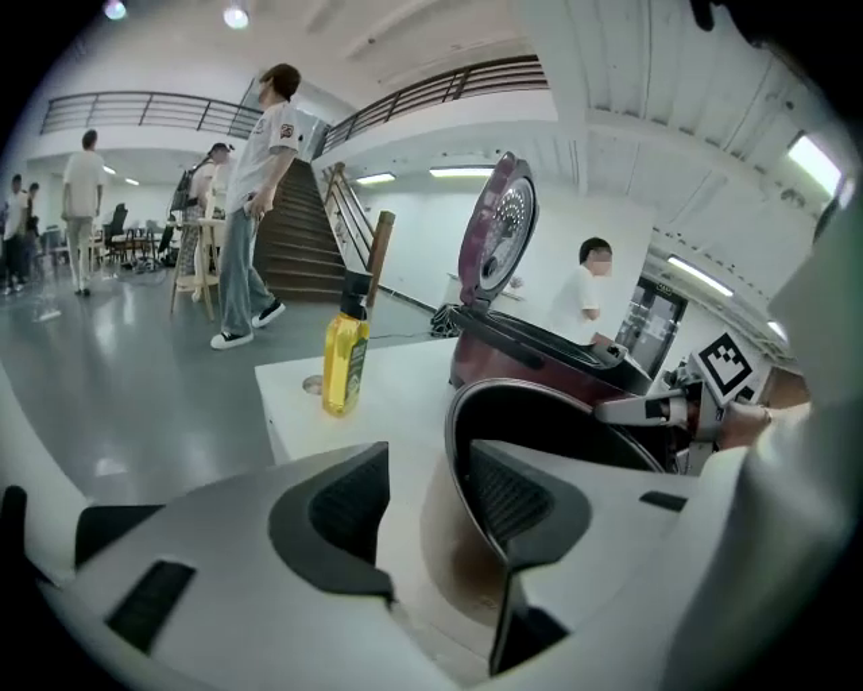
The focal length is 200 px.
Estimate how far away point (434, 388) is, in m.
0.436
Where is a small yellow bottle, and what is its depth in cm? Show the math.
Location: (348, 329)
Endpoints: (326, 340), (366, 347)
Span in pixels = √((366 − 326)² + (347 − 340)²) = 41 px
True span ≈ 5.4 cm
Distance from the camera = focal length × true span / span in pixels = 200 × 5.4 / 41 = 26.3 cm
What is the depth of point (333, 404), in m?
0.277
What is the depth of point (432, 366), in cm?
51.8
